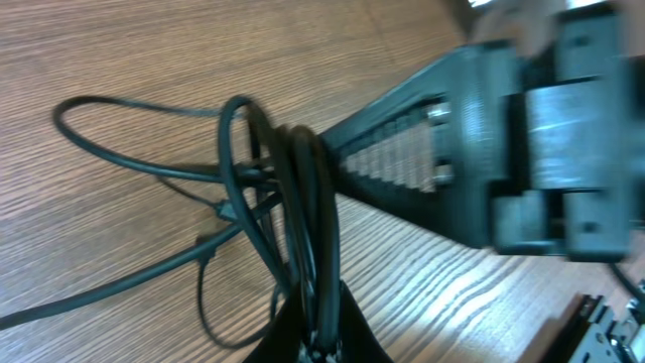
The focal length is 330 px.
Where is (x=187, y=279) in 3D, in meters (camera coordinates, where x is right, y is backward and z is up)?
(-0.095, -0.230, -0.069)

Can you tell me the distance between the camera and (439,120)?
110mm

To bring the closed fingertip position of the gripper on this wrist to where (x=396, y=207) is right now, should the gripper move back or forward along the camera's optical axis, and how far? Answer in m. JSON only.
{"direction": "forward", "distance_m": 0.026}

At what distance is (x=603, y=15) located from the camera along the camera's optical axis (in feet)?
0.257

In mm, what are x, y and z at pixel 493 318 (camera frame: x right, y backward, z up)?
(174, -330, -138)

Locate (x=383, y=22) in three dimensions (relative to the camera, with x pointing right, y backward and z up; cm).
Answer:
(7.0, -37.5, 18.4)

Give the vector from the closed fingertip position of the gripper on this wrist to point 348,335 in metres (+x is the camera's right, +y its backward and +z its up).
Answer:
(0.006, 0.033, 0.004)

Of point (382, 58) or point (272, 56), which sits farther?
point (382, 58)

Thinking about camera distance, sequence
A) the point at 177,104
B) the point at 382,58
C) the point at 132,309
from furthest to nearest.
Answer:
the point at 382,58 → the point at 177,104 → the point at 132,309

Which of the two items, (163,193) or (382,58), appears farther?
(382,58)

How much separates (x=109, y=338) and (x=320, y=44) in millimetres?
300

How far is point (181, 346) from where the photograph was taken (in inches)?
8.60

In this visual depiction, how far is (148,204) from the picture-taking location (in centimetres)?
23.2

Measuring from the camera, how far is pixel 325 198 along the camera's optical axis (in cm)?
9.3

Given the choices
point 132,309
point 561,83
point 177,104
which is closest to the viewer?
point 561,83

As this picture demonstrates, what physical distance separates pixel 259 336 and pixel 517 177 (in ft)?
0.689

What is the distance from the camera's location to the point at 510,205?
96 mm

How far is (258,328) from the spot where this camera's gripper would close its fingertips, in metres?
0.169

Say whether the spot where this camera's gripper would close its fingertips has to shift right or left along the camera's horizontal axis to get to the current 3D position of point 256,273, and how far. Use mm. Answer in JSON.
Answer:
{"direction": "left", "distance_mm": 50}

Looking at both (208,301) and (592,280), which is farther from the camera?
(592,280)

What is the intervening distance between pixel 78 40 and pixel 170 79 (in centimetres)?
6.7

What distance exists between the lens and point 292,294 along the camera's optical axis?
0.265 feet

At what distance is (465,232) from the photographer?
105 mm

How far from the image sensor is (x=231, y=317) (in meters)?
0.235

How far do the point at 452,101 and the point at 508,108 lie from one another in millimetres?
17

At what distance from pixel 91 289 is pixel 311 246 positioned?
196 millimetres

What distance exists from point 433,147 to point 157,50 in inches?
9.75
